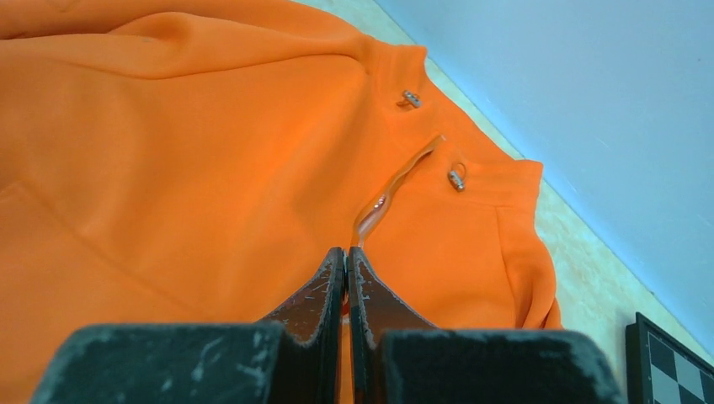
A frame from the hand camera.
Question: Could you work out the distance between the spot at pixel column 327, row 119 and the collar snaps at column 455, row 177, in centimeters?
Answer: The distance is about 15.0 cm.

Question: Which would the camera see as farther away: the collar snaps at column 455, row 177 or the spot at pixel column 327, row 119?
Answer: The collar snaps at column 455, row 177 is further away.

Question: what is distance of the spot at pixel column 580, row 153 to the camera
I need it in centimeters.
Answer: About 45.9 cm from the camera.

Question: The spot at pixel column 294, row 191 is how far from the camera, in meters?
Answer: Maybe 0.267 m.

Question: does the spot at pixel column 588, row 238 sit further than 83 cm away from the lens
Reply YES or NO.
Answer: NO

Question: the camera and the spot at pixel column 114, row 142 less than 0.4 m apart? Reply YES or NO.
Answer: YES

